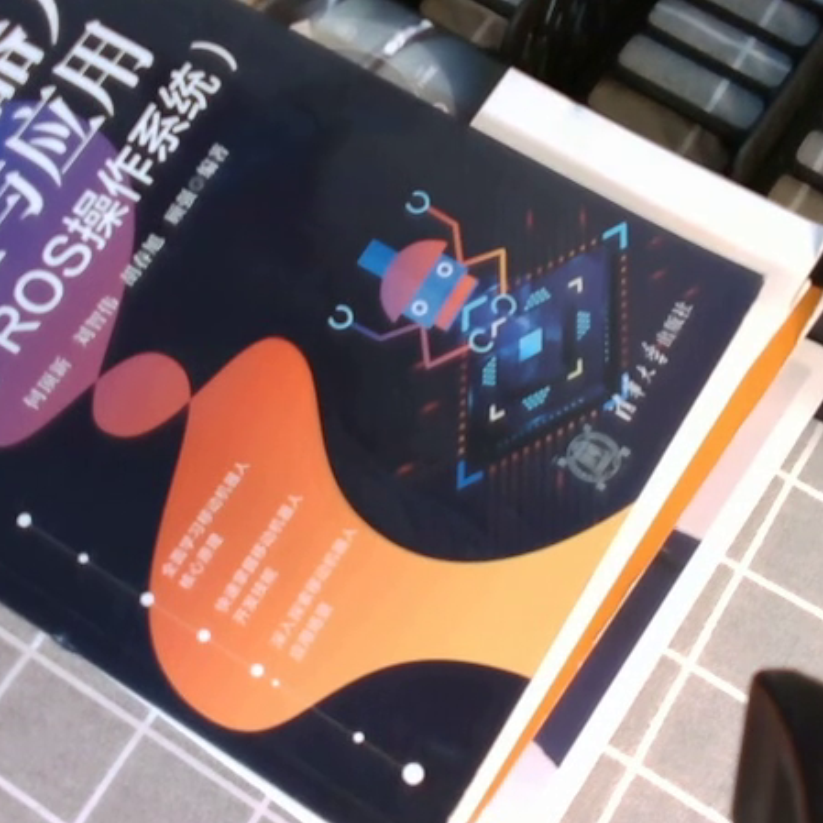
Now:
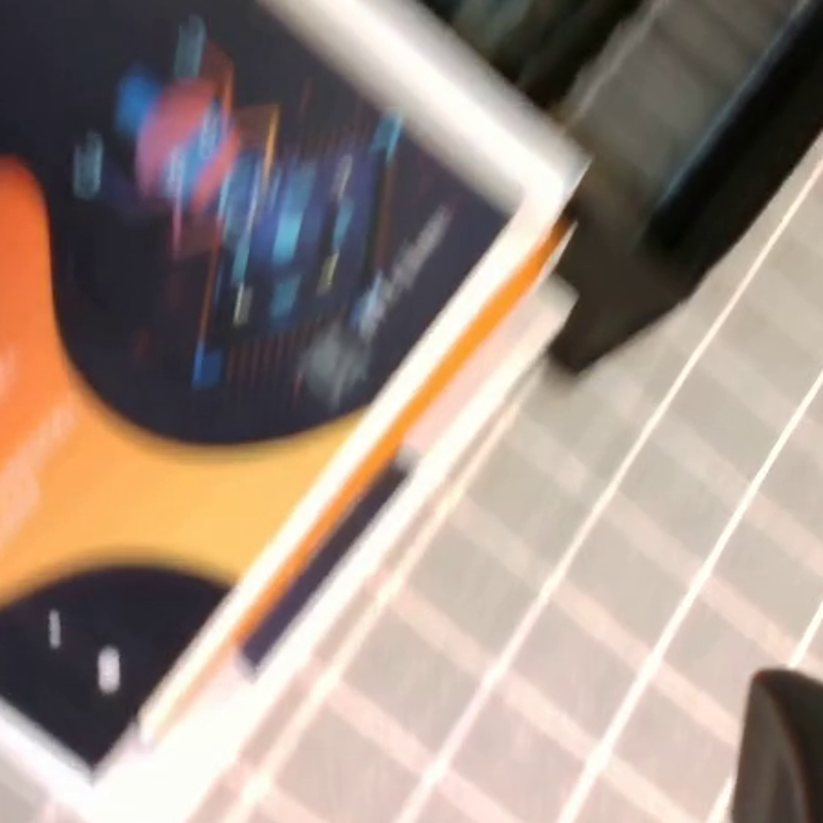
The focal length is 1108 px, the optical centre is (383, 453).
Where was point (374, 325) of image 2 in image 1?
[624, 421]
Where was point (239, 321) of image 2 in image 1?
[494, 436]
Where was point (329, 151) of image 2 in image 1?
[560, 262]
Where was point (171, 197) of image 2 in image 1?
[417, 337]
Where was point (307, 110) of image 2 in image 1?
[535, 229]
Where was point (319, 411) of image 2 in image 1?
[579, 511]
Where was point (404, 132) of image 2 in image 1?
[632, 232]
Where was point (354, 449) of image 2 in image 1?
[618, 545]
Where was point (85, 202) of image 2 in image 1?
[341, 356]
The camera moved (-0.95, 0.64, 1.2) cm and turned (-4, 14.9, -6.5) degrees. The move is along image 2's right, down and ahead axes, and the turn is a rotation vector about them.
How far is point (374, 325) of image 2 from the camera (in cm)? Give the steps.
In image 1: (624, 421)
Lens distortion: small
Corrected for the turn = (624, 421) rotated by (4, -14.9, 6.5) degrees = (339, 355)
Shift in x = 339 − 374 = -35 px
Pixels from centre = 339 − 383 = -44 px
Depth = (focal length × move right − pixels from centre × move ahead) ÷ shift = (1108 × (-0.95) − (-44) × 1.2) ÷ (-35) = (-1052.6 − (-52.8)) ÷ (-35) = -999.8 ÷ (-35) = 28.6 cm
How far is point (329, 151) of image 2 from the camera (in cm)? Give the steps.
In image 1: (560, 262)
Lens distortion: small
Corrected for the turn = (560, 262) rotated by (4, -14.9, 6.5) degrees = (296, 188)
Shift in y = 188 − 151 = 37 px
Pixels from centre = 188 − 453 = -265 px
Depth = (focal length × move down − pixels from centre × move ahead) ÷ shift = (1108 × 0.64 − (-265) × 1.2) ÷ 37 = (709.12 − (-318)) ÷ 37 = 1027.12 ÷ 37 = 27.8 cm
